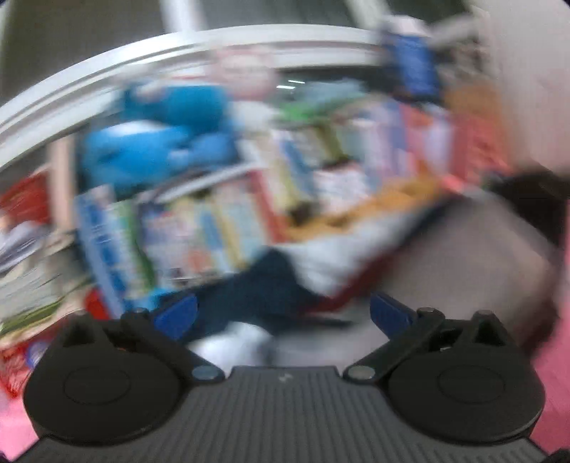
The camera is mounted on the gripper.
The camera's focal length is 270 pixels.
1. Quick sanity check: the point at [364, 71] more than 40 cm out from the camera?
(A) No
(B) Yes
(B) Yes
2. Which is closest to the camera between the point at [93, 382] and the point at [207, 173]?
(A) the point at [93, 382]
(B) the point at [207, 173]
(A) the point at [93, 382]
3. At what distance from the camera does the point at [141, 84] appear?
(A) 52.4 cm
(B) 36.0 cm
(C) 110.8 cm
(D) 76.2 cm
(B) 36.0 cm
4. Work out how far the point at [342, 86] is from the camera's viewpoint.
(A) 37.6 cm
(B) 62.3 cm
(B) 62.3 cm
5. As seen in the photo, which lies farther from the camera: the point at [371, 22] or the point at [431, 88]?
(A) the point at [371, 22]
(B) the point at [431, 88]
(A) the point at [371, 22]
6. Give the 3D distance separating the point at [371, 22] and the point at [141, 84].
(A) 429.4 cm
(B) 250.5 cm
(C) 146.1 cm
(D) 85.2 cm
(D) 85.2 cm
